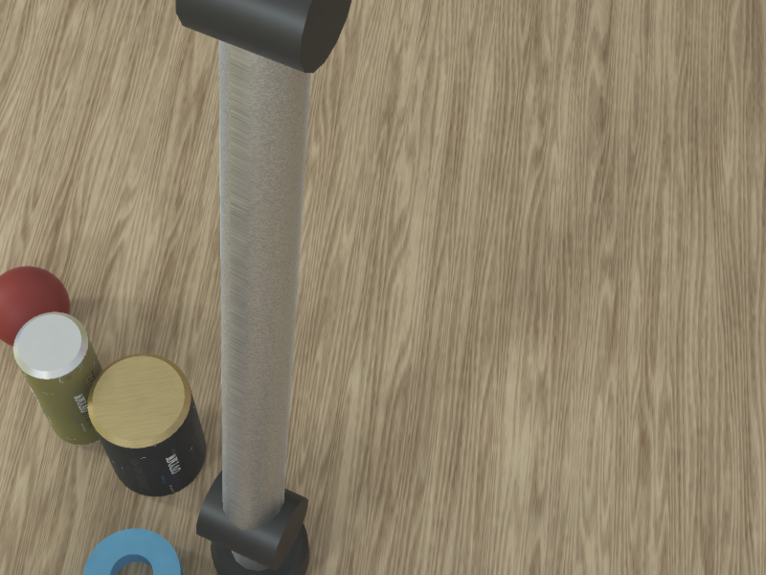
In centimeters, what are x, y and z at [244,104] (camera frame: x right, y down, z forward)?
(-6.2, -8.2, 61.1)

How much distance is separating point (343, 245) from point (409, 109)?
15.3 centimetres

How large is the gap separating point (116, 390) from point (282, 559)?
17.0 centimetres

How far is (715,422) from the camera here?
108.2cm

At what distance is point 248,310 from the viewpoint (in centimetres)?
72.7

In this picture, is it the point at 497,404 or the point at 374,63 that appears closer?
the point at 497,404

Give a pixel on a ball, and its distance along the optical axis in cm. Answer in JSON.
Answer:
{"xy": [28, 298], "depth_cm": 105.9}

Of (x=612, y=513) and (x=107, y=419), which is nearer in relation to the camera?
(x=107, y=419)

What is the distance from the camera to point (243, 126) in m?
0.622

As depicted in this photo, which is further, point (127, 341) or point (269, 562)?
point (127, 341)

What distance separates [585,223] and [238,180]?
1.876 feet

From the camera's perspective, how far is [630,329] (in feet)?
3.678

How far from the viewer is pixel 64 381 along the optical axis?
0.964 metres

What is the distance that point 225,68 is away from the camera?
23.79 inches

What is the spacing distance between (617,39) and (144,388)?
0.573 metres

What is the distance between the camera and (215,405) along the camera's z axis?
108.7cm

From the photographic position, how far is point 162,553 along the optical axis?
100.9 cm

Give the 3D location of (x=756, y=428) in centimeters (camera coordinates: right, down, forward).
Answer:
(29.8, 11.3, 108.0)
